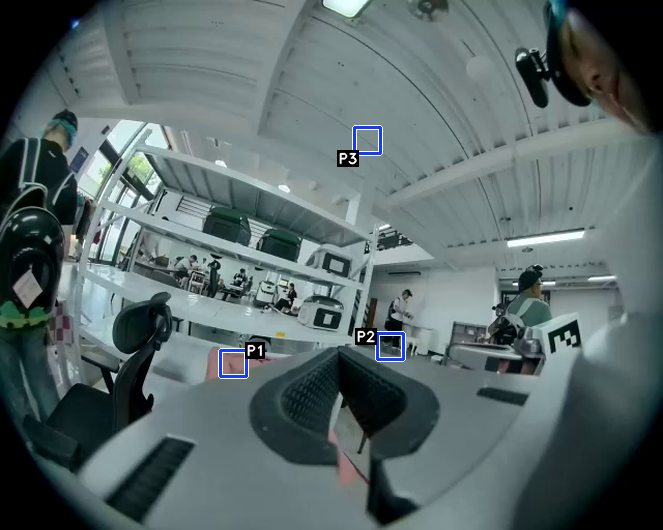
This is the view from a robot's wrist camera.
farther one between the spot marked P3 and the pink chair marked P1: The spot marked P3.
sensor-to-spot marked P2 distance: 3.66 meters.
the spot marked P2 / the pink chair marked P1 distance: 3.91 meters.
